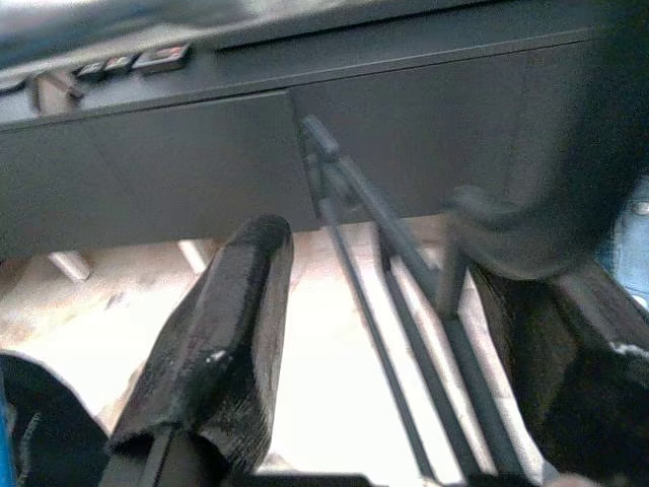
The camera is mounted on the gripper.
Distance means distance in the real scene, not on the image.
* **straight-line distance the point at (80, 284) to the point at (259, 454):** 130.6 cm
* **the point at (136, 287) range from camera:** 114.0 cm
* **the point at (519, 119) ↔ the point at (176, 225) distance:** 72.0 cm
* **the point at (310, 352) / the point at (136, 287) distance:** 55.1 cm
